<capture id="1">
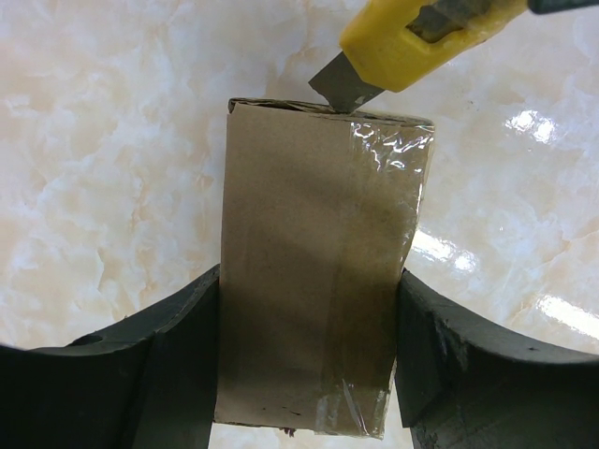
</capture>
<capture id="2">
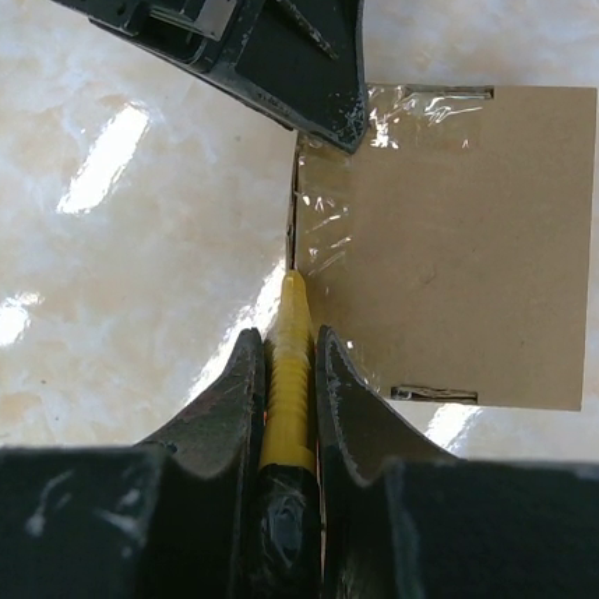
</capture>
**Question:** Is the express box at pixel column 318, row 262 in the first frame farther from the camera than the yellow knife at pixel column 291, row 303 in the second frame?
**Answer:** No.

